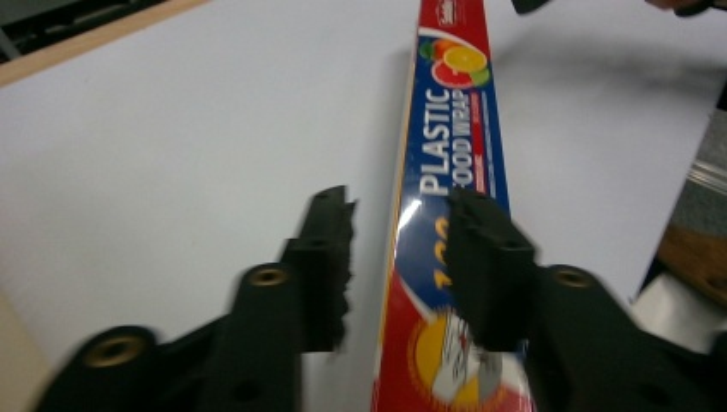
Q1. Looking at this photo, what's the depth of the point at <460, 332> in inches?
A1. 5.0

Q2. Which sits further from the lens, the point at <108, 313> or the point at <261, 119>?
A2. point at <261, 119>

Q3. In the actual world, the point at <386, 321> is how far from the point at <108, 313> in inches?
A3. 6.3

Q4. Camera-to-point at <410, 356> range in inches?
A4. 5.0

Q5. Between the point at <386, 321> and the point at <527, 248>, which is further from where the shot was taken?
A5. point at <386, 321>

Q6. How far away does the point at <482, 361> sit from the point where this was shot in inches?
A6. 4.4

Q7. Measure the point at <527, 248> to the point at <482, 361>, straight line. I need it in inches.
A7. 2.1

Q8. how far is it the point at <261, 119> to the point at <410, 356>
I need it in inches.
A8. 9.3

